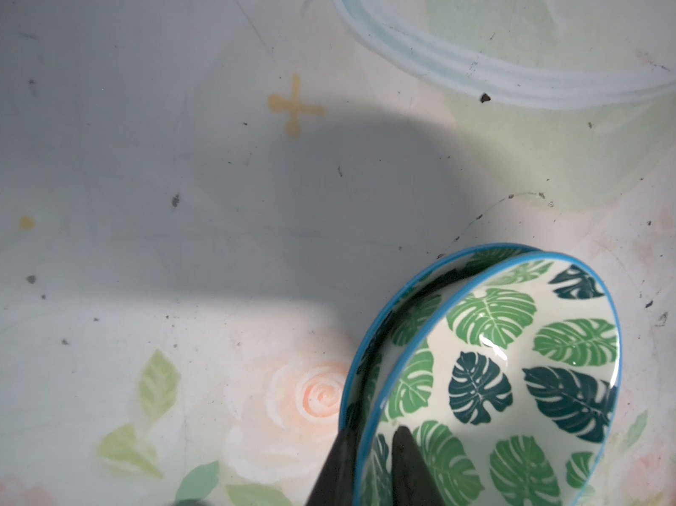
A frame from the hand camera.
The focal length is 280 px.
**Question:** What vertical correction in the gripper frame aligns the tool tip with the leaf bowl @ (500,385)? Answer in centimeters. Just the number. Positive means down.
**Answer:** 3.0

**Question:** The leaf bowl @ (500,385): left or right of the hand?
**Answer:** right

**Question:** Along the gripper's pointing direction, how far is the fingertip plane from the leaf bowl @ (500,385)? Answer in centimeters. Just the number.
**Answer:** 4.3

